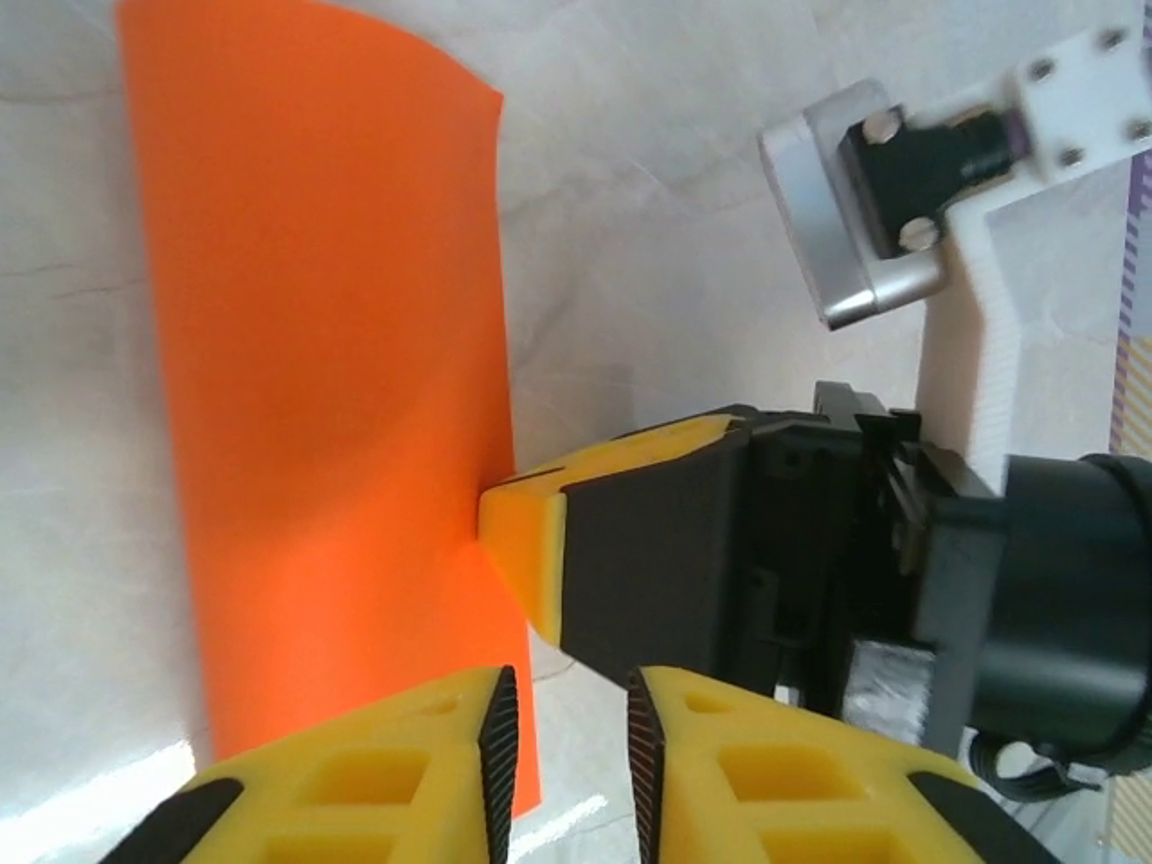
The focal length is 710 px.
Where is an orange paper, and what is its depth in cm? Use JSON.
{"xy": [317, 148], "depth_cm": 14.0}
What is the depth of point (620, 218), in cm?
19.2
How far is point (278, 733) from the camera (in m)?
0.151
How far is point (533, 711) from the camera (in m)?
0.197
